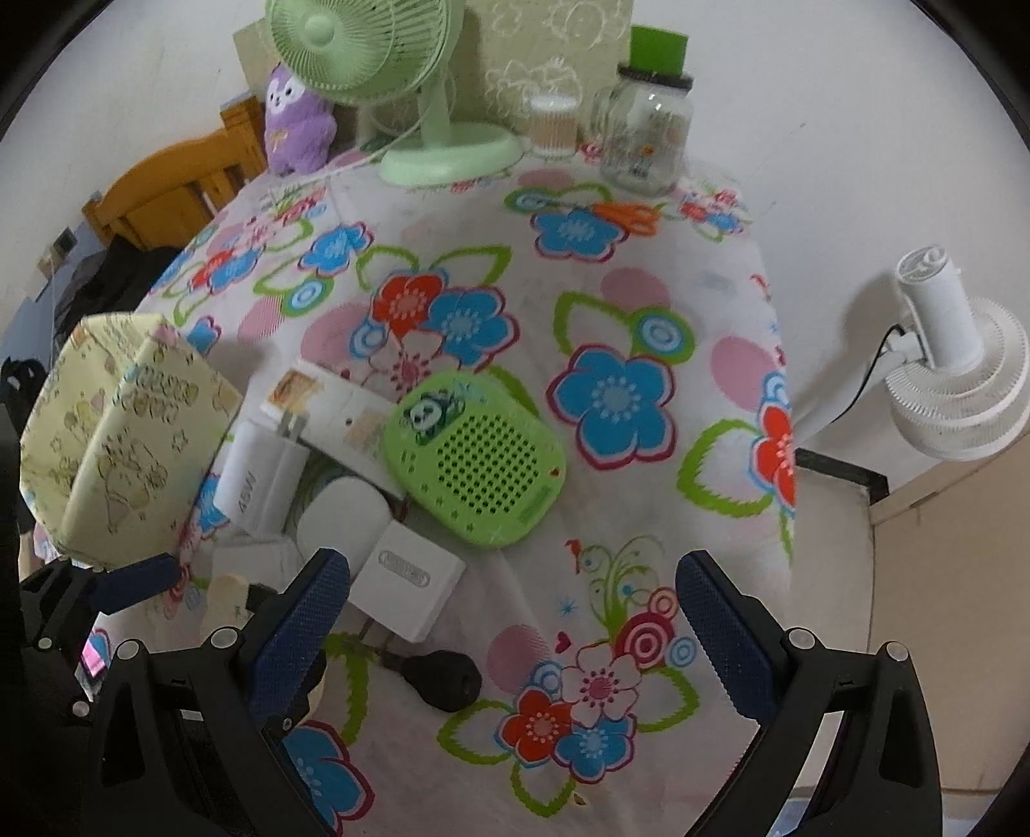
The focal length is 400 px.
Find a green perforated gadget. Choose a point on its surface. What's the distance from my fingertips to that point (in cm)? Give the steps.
Where the fingertips would meet: pixel (515, 549), depth ≈ 12.9 cm
Green perforated gadget: pixel (474, 457), depth ≈ 19.8 cm
Ahead = object depth - fingertip depth = 19.8 - 12.9 = 6.9 cm
Right of the fingertips ≈ -2.0 cm
Down from the fingertips ≈ -2.8 cm
Straight-line distance = √(ahead² + right² + down²) = √(6.9² + (-2.0)² + (-2.8)²) = 7.7 cm
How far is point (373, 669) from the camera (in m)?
0.169
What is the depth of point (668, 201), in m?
0.336
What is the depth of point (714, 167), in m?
0.384
